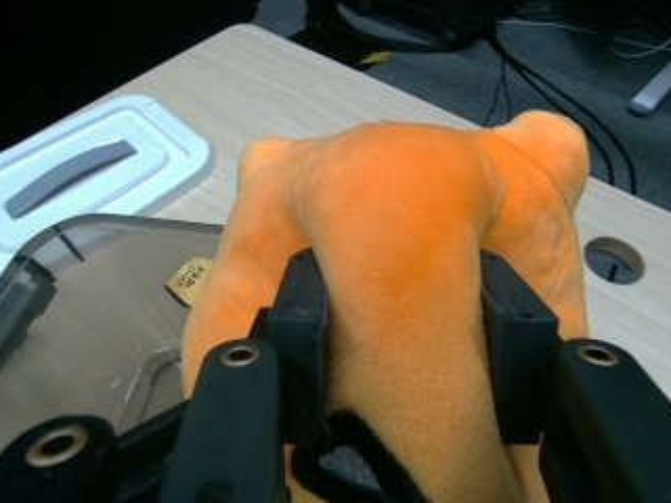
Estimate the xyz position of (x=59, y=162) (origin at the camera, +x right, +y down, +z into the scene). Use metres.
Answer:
(-0.277, -0.090, 0.467)

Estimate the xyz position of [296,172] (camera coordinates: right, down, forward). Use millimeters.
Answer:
(-9, -18, 107)

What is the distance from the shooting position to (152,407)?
32.2cm

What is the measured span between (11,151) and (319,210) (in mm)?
510

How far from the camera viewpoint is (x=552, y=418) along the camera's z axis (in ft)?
0.232

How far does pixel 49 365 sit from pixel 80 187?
17.8 cm

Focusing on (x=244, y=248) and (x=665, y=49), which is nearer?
(x=244, y=248)

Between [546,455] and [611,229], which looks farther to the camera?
[611,229]

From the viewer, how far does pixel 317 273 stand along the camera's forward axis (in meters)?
0.088

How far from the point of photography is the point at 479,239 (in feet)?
0.299

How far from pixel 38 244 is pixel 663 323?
0.427m

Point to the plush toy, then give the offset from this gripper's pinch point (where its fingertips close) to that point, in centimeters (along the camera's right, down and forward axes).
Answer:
[403,242], offset (-0.1, -0.8, -3.1)

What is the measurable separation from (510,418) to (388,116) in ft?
1.511

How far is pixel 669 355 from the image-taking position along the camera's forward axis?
1.074 ft

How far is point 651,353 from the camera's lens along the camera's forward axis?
1.078 ft

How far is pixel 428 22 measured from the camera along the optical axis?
174.0 centimetres

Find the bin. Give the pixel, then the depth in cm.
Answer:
(68, 315), 36.9 cm

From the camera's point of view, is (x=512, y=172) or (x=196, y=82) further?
(x=196, y=82)

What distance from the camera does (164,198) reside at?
0.436 meters
